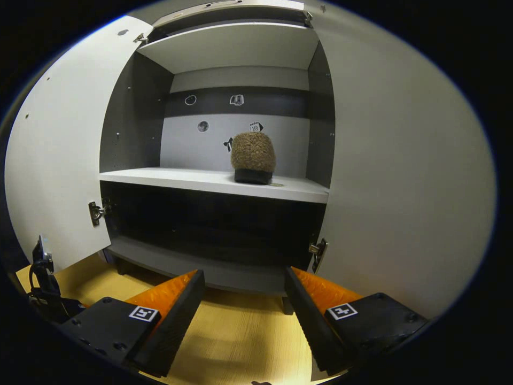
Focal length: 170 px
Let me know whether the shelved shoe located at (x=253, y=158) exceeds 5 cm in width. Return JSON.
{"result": true}
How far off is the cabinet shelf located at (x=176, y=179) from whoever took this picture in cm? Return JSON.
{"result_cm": 27.1}
